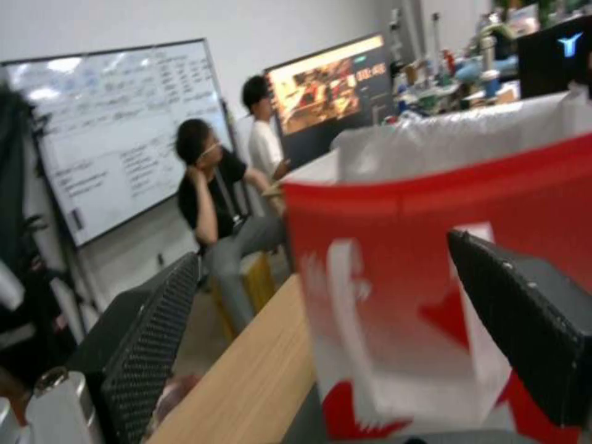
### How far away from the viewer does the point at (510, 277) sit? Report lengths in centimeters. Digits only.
8.3

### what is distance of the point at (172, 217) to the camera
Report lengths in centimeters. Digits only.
259.4

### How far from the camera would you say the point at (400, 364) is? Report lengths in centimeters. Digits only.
25.5

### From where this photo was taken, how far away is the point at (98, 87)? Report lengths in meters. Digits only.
1.984

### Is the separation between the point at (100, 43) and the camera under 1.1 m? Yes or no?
no

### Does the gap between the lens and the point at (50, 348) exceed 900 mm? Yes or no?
yes

